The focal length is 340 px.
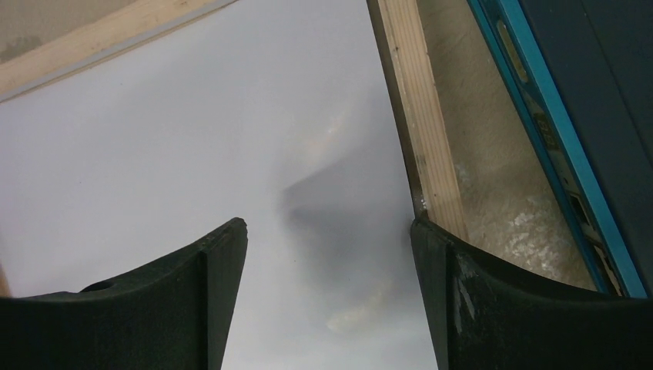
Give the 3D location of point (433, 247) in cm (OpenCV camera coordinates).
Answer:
(3.6, 2.0, 11.8)

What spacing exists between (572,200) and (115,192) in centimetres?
25.1

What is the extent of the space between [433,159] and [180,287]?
0.109 metres

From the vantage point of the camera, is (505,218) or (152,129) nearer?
(505,218)

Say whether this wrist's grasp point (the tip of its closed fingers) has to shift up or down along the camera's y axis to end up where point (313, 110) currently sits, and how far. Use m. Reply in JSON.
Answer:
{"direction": "up", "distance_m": 0.057}

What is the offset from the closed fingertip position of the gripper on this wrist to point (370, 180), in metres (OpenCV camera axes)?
(0.021, -0.020, 0.023)

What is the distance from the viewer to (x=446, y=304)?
0.106 meters

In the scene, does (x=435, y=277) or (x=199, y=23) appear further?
(x=199, y=23)

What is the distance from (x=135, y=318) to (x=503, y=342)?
2.99 inches

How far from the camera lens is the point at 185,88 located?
18.8cm

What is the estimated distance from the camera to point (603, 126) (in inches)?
4.22

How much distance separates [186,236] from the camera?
205 mm

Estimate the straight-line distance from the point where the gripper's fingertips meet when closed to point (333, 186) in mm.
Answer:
33

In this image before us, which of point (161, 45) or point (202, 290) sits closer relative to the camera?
point (202, 290)

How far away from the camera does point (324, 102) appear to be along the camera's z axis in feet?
0.562

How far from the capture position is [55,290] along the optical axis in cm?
23.7

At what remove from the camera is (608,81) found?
10.5cm

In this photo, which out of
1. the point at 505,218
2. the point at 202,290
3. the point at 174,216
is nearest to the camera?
the point at 202,290

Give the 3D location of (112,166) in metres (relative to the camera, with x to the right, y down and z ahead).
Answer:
(-0.139, -0.016, 0.209)

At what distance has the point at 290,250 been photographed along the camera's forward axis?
0.625 ft

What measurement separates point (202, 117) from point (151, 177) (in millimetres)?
52

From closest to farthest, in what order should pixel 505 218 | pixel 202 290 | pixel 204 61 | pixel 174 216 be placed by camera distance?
1. pixel 202 290
2. pixel 505 218
3. pixel 204 61
4. pixel 174 216

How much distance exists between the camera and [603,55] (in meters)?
0.105

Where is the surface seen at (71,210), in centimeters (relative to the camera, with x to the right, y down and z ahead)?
(-17.7, 1.4, 22.3)

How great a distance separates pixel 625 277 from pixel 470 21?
11.8 cm

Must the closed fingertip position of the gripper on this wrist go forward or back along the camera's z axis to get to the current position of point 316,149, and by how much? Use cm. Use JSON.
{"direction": "forward", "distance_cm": 2.7}

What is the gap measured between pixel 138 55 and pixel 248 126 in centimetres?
7.9
